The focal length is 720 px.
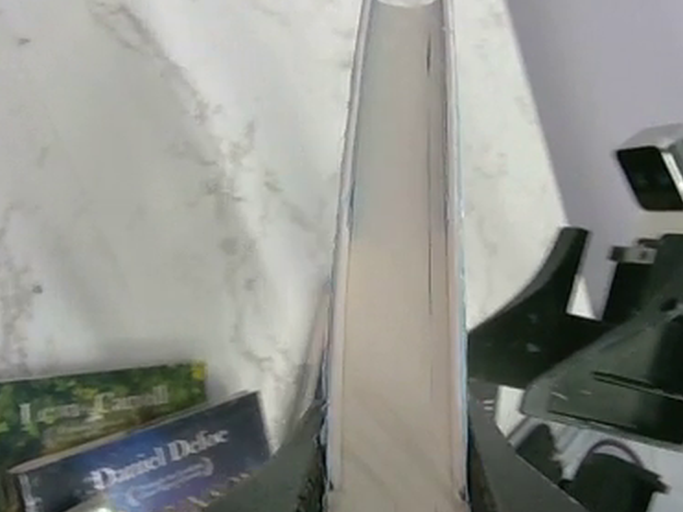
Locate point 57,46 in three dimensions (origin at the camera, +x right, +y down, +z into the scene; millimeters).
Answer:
(-163, -120, 443)

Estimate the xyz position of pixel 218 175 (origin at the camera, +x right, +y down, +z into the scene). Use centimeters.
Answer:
(-8.3, -5.4, 50.6)

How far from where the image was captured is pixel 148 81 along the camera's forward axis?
479 mm

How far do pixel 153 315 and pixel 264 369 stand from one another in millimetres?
92

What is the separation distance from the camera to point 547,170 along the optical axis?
799 millimetres

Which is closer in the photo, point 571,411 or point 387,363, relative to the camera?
point 387,363

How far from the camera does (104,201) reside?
1.475ft

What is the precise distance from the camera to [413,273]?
13.7 cm

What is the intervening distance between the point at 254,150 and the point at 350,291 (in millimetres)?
408

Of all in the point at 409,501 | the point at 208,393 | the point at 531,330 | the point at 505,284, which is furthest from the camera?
the point at 505,284

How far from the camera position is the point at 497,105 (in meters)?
0.744

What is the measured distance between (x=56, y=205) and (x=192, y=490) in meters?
0.371

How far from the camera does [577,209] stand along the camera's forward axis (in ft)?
2.757

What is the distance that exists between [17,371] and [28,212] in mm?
88

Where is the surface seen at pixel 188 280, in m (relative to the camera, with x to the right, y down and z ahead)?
(-0.099, 0.017, 0.482)

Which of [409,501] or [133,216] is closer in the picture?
[409,501]

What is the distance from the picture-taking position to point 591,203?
2.712 feet

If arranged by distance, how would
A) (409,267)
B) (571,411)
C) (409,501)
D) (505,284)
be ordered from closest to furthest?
1. (409,501)
2. (409,267)
3. (571,411)
4. (505,284)

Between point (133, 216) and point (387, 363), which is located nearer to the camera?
point (387, 363)

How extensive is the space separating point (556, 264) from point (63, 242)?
28.4cm

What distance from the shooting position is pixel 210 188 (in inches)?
19.73

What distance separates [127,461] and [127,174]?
17.5 centimetres

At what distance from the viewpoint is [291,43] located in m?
0.563
